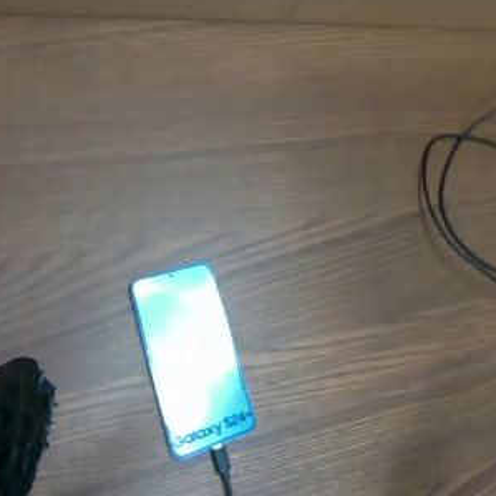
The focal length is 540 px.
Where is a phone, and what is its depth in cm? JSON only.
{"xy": [191, 357], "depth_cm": 48.0}
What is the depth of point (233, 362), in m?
0.49
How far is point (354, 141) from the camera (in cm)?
64.1
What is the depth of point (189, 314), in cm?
49.3
